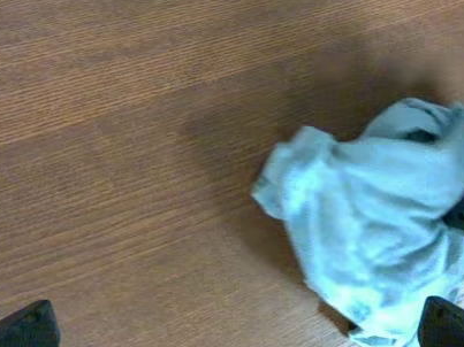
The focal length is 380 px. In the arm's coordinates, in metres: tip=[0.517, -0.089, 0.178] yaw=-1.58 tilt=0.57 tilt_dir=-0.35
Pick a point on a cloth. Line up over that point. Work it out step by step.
Cloth: at (362, 193)
Where the gripper would land: (186, 251)
Error right in the image ≈ 0.111 m
Error up in the image ≈ 0.043 m
Image right, in the arm's axes = (cos(yaw), sin(yaw)) = (cos(-1.58), sin(-1.58)) = (-0.009, -1.000)
Image up, in the arm's axes = (-sin(yaw), cos(yaw)) = (1.000, -0.009)
Move = error right × image right + error up × image up = 0.111 × (-0.009, -1.000) + 0.043 × (1.000, -0.009) = (0.042, -0.111) m
Target = tip + move = (0.517, -0.089) + (0.042, -0.111) = (0.559, -0.200) m
Distance to move = √(0.042² + (-0.111)²) = 0.119 m
Lined up to begin with (within 0.02 m)? 0.119 ≥ 0.02, so no
